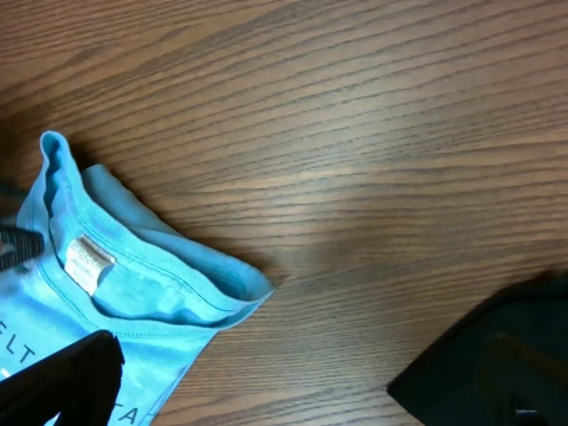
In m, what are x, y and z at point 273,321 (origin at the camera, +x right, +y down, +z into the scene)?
(-0.007, 0.082, 0.292)

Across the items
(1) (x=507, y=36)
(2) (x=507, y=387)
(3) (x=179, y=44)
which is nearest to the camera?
(2) (x=507, y=387)

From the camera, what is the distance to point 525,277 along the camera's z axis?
258 mm

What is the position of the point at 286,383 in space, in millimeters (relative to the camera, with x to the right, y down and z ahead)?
(2, 131, 294)

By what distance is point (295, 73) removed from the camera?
0.27 metres

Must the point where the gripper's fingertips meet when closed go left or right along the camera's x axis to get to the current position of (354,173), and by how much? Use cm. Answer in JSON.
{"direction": "right", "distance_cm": 4.7}

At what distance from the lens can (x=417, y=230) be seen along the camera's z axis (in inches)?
10.54

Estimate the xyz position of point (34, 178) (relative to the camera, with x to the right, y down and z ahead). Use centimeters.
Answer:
(-20.1, -2.8, 31.6)

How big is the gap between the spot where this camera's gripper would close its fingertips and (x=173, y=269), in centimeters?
18.8

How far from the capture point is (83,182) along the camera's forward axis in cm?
28.3

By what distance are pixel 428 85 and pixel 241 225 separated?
16.5cm

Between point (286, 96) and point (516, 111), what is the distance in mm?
157

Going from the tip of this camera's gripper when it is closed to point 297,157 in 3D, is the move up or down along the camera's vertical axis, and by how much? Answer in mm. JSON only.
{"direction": "up", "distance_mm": 74}

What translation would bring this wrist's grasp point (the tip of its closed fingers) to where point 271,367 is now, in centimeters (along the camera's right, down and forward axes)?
(-1.3, 8.4, 20.0)

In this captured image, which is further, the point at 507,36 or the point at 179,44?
the point at 179,44

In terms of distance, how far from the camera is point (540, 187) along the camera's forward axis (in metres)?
0.25

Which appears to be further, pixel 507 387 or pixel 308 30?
pixel 308 30

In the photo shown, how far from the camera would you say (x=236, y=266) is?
27.6 cm

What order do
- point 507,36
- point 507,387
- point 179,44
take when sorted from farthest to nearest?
1. point 179,44
2. point 507,36
3. point 507,387

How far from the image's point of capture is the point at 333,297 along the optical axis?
0.28 metres

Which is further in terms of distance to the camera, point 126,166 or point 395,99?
point 126,166

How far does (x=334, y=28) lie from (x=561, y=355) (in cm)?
27.3

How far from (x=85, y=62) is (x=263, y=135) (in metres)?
0.15

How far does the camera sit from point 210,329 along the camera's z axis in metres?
0.27

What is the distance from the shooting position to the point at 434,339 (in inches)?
10.70

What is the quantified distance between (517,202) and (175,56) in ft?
0.87

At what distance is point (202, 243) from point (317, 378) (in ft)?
0.44
